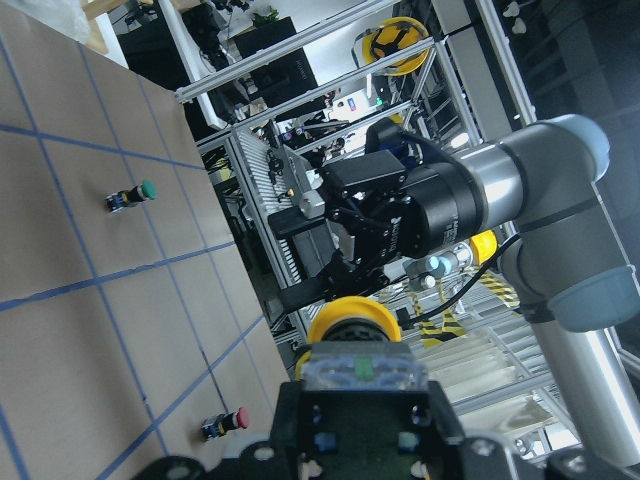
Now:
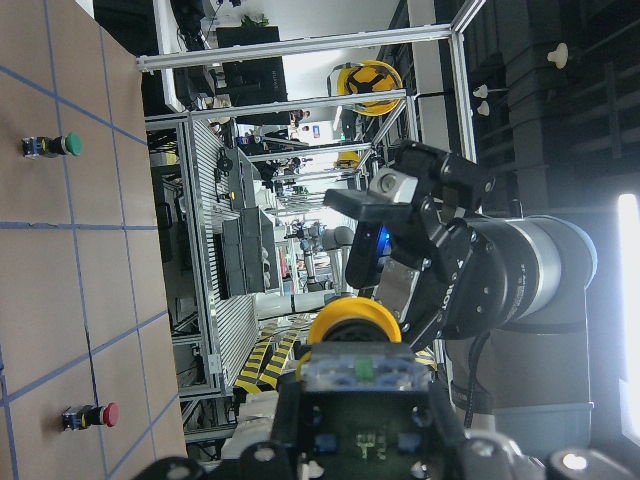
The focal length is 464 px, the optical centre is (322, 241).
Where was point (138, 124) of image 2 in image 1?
[192, 152]
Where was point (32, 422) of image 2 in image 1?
[182, 438]
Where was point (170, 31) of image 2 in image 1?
[194, 55]
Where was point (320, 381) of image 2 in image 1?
moved
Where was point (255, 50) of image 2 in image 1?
[277, 49]
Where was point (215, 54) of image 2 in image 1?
[241, 66]
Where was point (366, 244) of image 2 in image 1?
moved
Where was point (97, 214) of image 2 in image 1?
[182, 245]
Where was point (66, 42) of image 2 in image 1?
[113, 100]
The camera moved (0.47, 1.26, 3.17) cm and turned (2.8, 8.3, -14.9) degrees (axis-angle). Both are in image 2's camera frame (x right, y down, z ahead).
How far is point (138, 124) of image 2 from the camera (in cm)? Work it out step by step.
In image 1: (192, 152)
Lens distortion: small
Without the rotation = (192, 152) rotated by (-2.8, -8.3, 14.9) degrees = (145, 131)
Disparity in x = 145 - 138 = 7 px, too small to triangulate
Depth: about 126.8 cm
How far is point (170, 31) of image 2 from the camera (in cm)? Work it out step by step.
In image 1: (194, 55)
Lens distortion: small
Without the rotation = (194, 55) rotated by (-2.8, -8.3, 14.9) degrees = (174, 37)
Disparity in y = 37 - 31 = 6 px, too small to triangulate
Depth: about 188.1 cm
